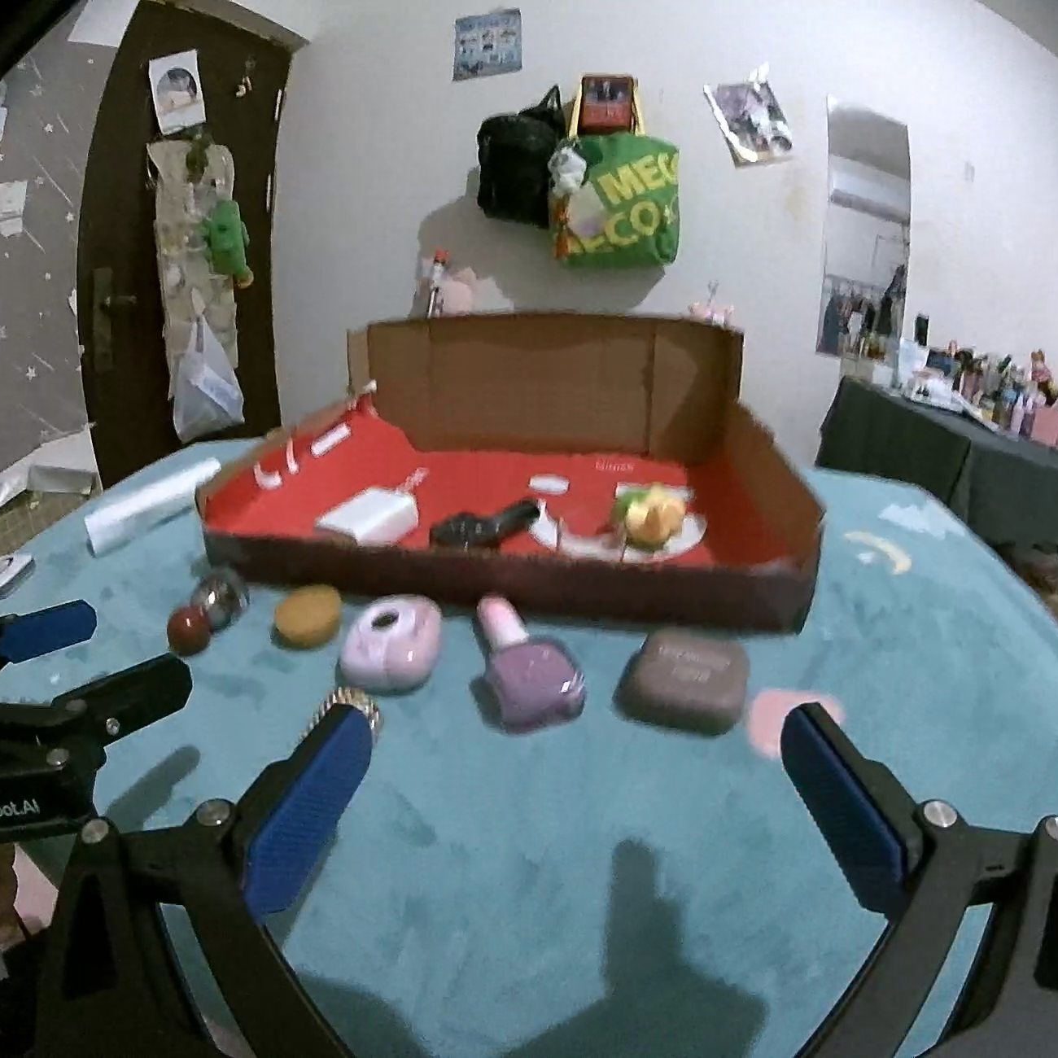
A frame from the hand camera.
In this shot, the vertical image direction of the cardboard box at [652, 387] with respect to the purple nail polish is up.
The way the light blue cloth at [602, 887] must go, vertically in the frame, to land at the cardboard box at [652, 387] is up.
Relative to the light blue cloth at [602, 887], the cardboard box at [652, 387] in camera depth is farther.
In distance from the camera, the cardboard box at [652, 387] compared with the purple nail polish is farther.
